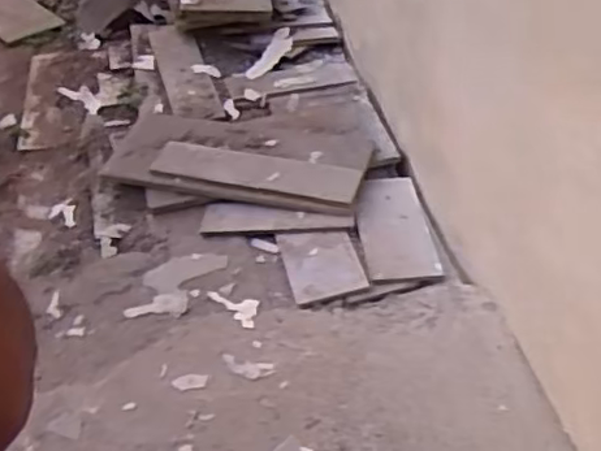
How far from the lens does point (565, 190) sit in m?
0.691

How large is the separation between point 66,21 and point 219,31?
385 millimetres

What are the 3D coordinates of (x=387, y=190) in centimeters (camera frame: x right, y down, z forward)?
(11.5, -4.7, 104.8)

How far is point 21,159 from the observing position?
1174 mm

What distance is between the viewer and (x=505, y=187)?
808 millimetres

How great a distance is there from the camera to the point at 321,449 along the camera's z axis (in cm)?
74.7

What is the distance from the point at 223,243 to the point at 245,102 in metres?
0.305

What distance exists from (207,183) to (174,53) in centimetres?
37.9

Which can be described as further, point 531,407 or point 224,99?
point 224,99

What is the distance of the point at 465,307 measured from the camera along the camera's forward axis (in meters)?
0.886

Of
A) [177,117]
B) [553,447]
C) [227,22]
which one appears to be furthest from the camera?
[227,22]

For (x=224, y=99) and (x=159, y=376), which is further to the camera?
(x=224, y=99)

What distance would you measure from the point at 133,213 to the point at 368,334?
38.0cm

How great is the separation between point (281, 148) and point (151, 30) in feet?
1.473

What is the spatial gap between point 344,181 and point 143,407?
1.307 feet

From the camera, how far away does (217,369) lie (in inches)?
32.33

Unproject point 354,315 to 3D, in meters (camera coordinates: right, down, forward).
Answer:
(0.061, 0.101, 0.892)

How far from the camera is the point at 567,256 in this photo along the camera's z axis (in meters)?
0.709

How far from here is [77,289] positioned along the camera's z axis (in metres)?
0.973

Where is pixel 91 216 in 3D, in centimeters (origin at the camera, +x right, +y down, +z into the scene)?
(-28.3, -1.2, 106.4)

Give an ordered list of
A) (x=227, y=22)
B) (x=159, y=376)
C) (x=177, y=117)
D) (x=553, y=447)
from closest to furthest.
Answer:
1. (x=553, y=447)
2. (x=159, y=376)
3. (x=177, y=117)
4. (x=227, y=22)

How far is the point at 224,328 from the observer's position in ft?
2.897

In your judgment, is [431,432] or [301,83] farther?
[301,83]
